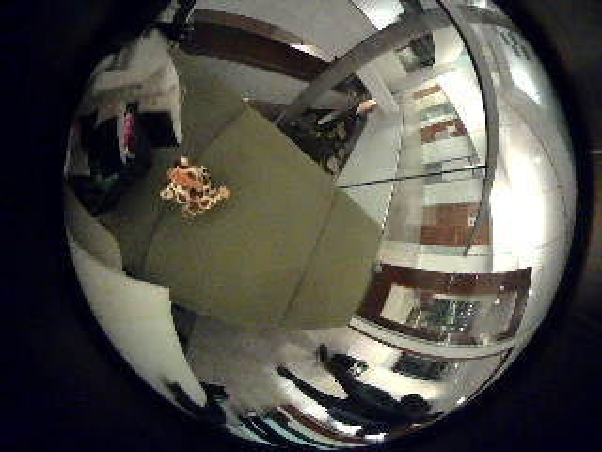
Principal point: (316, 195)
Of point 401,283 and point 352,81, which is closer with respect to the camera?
point 401,283

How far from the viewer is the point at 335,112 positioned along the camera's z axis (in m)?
5.482

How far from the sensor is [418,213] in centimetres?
196.7

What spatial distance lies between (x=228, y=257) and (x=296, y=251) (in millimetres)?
259

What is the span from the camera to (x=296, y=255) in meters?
0.541

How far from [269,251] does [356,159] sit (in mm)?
3703

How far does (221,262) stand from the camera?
36.1cm

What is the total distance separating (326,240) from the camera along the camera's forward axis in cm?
64.9

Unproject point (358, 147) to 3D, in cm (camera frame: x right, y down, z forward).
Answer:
(119.3, -135.5, 406.7)

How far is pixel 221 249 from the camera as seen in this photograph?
1.209ft

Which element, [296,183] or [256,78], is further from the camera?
[256,78]

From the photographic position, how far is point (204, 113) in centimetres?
35.3

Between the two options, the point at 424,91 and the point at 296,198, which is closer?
the point at 296,198

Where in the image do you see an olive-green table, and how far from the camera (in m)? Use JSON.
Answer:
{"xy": [271, 236], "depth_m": 0.486}

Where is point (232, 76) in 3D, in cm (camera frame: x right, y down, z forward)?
(-241.1, -324.4, 277.2)

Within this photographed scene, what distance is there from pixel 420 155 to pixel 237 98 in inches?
143.07

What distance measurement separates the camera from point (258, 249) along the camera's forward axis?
449 mm

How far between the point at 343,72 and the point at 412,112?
101.26 inches
